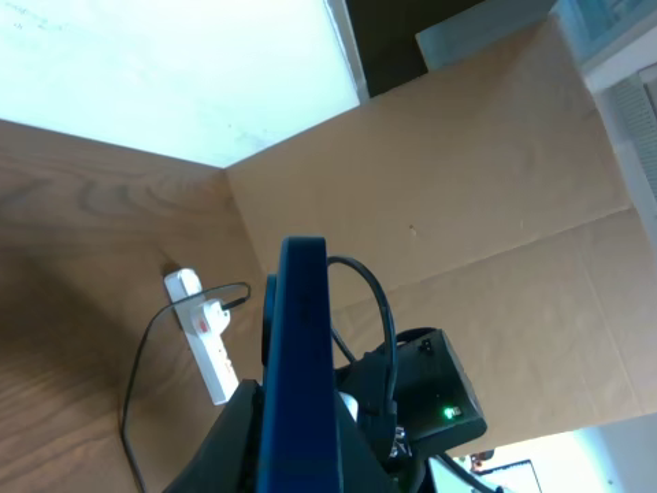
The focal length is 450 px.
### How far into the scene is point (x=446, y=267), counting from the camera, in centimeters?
95.3 cm

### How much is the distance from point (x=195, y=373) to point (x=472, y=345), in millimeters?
592 mm

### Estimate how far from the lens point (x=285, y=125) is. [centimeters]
88.3 cm

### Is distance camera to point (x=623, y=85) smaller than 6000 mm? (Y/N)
Y

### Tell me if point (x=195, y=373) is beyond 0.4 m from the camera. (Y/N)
Y

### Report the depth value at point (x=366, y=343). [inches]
39.1 in

